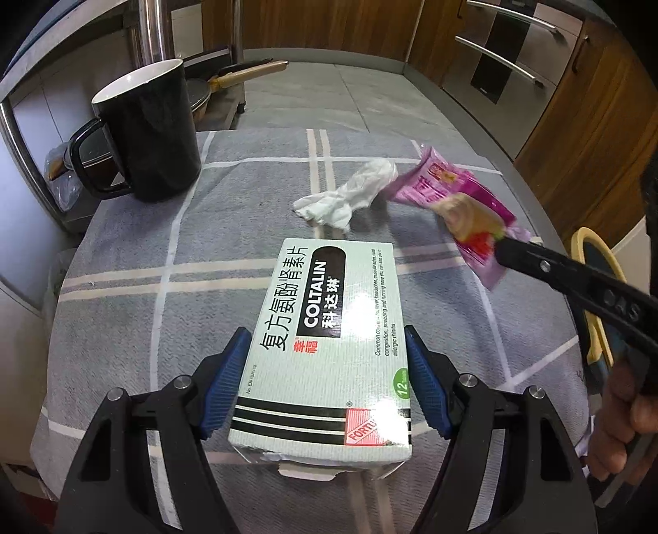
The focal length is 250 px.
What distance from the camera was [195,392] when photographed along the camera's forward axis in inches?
2.73

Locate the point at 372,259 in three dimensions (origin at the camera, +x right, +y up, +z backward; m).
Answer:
(0.027, 0.006, -0.145)

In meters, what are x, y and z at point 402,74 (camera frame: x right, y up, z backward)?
(0.488, 1.232, -1.193)

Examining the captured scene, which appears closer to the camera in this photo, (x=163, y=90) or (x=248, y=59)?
(x=163, y=90)

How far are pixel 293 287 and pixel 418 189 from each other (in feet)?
0.35

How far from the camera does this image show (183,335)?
13.7 centimetres

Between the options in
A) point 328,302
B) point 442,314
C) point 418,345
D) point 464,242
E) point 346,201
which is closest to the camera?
point 418,345

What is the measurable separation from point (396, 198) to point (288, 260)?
0.09m

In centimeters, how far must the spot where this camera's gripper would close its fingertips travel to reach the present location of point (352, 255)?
4.9

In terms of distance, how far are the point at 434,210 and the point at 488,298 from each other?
0.316ft

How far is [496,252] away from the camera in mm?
135

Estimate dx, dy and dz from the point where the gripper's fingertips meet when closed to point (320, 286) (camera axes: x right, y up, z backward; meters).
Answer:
(-0.003, 0.026, 0.000)

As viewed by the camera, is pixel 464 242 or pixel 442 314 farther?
pixel 442 314

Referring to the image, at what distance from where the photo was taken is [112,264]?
0.15 m

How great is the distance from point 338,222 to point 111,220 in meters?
0.21

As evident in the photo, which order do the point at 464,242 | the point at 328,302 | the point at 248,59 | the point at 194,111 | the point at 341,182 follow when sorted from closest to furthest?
the point at 328,302 < the point at 464,242 < the point at 341,182 < the point at 194,111 < the point at 248,59

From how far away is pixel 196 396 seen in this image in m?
0.07

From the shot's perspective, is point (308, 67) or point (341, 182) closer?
point (341, 182)

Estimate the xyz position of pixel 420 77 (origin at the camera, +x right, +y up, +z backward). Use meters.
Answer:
(0.521, 1.057, -1.026)

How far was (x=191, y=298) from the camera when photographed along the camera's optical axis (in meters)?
0.15

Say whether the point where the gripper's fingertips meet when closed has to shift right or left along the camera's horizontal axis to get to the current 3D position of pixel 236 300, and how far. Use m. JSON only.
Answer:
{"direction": "left", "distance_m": 0.057}

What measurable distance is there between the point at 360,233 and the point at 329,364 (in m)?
0.12

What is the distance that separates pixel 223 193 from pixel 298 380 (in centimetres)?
17.1

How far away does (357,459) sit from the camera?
0.236 feet

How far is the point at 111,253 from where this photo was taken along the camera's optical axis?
0.16m

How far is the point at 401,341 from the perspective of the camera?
10.6 centimetres

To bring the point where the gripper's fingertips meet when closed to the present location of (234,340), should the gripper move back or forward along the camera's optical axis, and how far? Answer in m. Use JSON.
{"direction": "back", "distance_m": 0.031}
